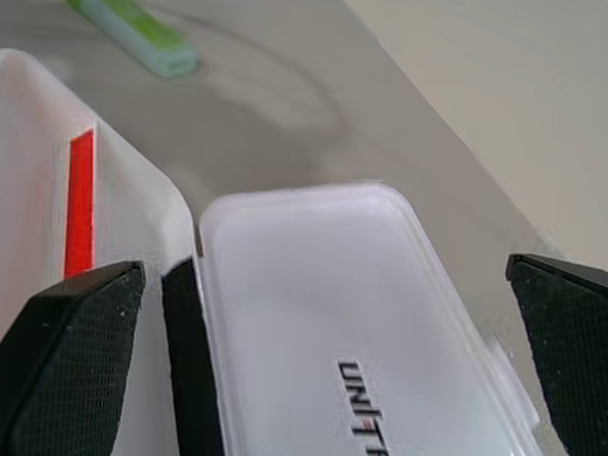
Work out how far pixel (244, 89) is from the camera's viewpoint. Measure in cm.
~29.8 cm.

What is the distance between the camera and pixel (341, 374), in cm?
~16.5 cm.

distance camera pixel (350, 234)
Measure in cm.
~21.1 cm.

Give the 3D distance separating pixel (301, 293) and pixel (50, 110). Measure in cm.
~10.3 cm.

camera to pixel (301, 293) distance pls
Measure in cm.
~18.5 cm.

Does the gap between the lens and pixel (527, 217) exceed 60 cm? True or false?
False.

